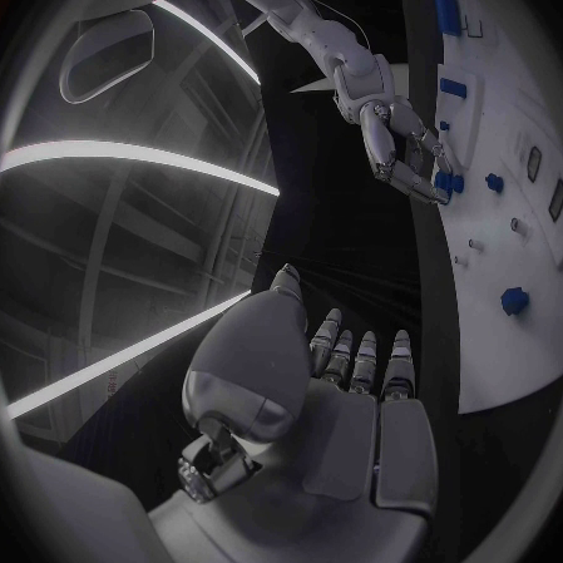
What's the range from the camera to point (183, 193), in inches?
That's 75.3in.
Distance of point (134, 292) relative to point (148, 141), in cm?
Straight line: 154.1cm.
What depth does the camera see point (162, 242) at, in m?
About 1.775m from the camera.
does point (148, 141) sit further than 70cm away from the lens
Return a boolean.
true
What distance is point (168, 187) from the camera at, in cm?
Depth: 174.0cm.
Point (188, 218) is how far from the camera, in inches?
Somewhere near 80.5in.
